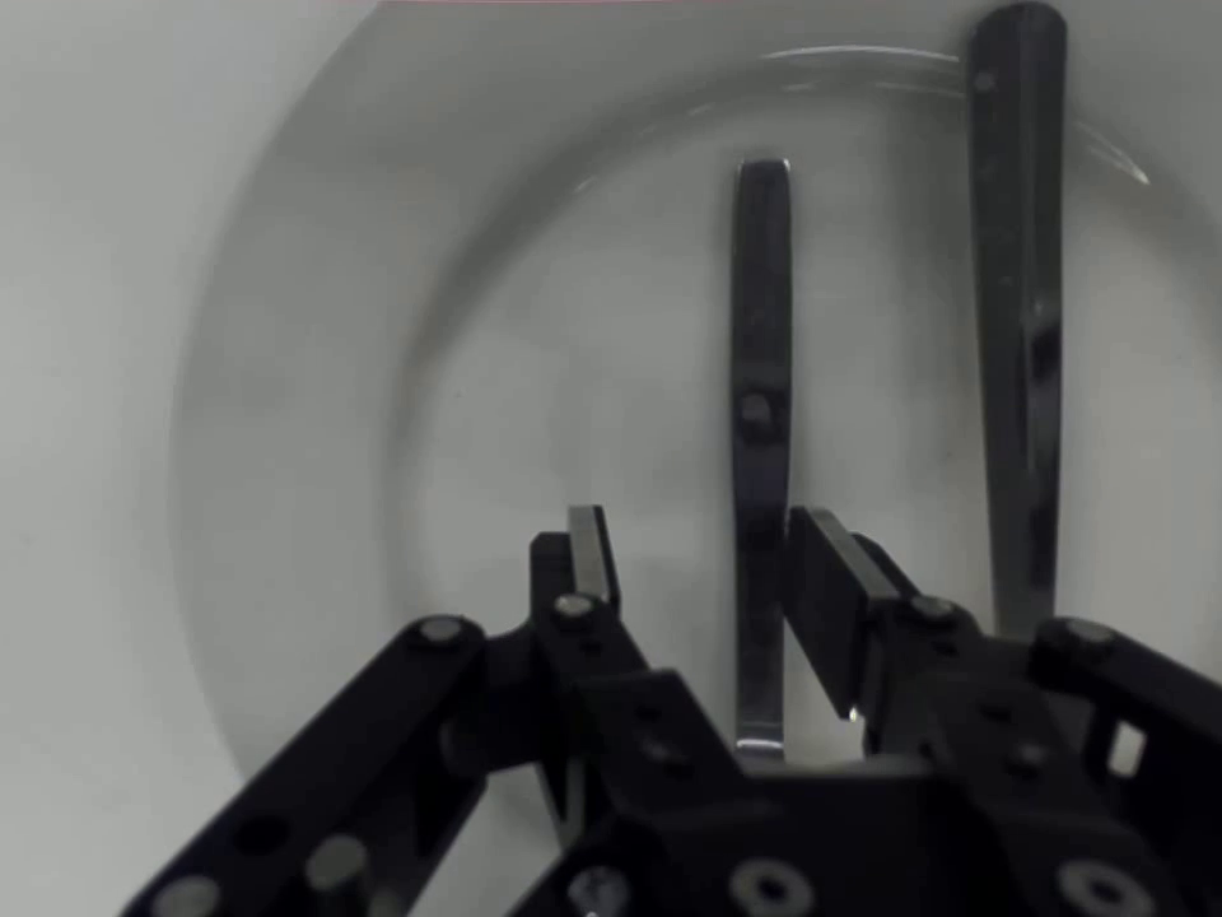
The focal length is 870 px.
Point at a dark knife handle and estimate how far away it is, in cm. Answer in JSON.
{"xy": [764, 319], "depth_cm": 17.2}
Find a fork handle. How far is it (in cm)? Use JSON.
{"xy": [1017, 293], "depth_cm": 15.8}
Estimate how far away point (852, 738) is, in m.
0.19
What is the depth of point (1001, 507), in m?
0.17
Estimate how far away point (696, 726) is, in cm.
9.2
